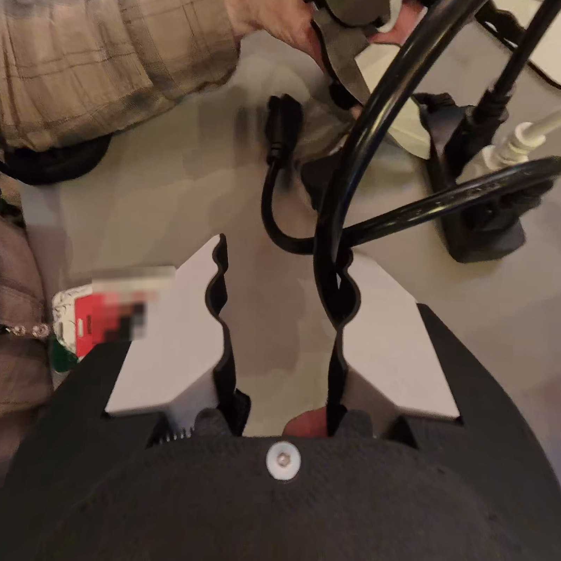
> How much distance separates the camera from the point at (267,134), in centimeters? Roughly is fine.
Roughly 25 cm
> Depth-wise, the point at (190,232) or the point at (366,459): which comes first?
The point at (366,459)
> Tell me how far into the scene the point at (363,126) sits, measured from the camera. (in centimeters) Roughly is fine.
Roughly 9 cm
